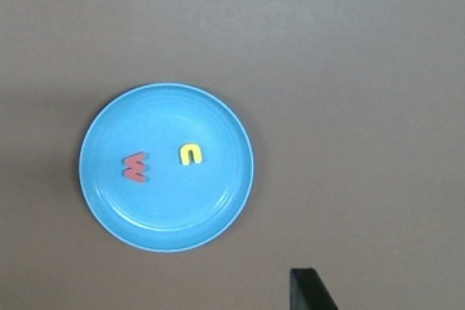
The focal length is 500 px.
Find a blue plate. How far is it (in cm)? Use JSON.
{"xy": [167, 160], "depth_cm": 58.4}
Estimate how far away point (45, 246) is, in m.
0.599
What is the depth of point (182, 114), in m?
0.576
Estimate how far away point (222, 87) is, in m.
0.581
